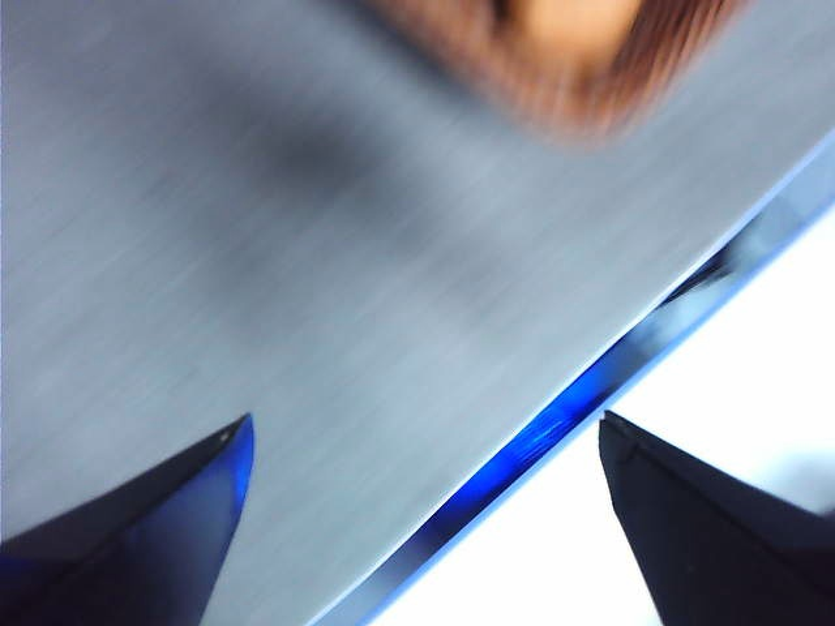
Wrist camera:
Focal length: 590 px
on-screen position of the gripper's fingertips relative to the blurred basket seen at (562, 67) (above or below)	Below.
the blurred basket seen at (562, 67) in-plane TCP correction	Right by 71 mm, then up by 84 mm.
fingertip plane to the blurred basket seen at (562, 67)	221 mm.
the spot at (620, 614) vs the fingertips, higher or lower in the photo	Lower.
